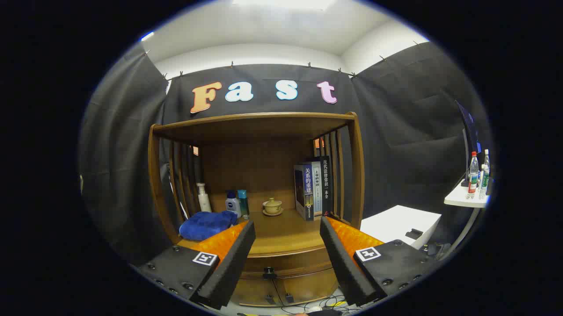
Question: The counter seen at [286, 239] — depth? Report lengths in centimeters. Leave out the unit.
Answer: 40

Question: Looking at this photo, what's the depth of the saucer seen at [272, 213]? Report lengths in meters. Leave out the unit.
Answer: 0.61

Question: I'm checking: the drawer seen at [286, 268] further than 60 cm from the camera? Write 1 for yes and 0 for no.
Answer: 0

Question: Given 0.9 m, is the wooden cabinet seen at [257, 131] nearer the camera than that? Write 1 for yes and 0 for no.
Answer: 1

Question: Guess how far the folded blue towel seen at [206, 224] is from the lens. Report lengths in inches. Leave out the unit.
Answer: 15

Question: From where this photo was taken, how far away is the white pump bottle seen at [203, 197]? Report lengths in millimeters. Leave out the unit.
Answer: 537

